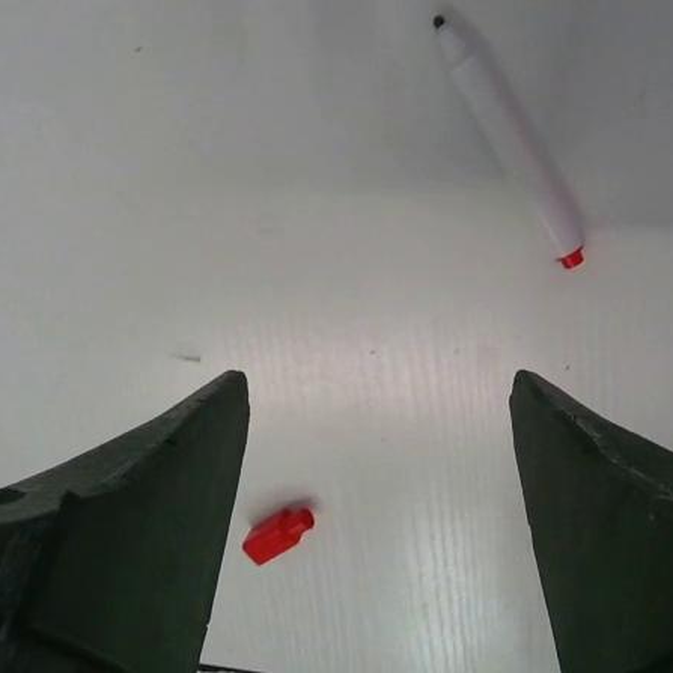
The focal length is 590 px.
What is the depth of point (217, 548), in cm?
12.1
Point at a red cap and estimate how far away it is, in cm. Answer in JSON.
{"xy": [279, 533], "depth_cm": 24.8}
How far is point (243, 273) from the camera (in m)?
0.219
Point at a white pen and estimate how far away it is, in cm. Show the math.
Position in the image: (503, 124)
Edge pixels: (441, 15), (582, 263)
Size in pixels = sqrt((582 - 441)^2 + (263 - 15)^2) = 285 px
Real size: about 8.7 cm
Distance = focal length * real size / size in pixels = 590 * 8.7 / 285 = 18.0 cm
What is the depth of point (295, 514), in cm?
24.9
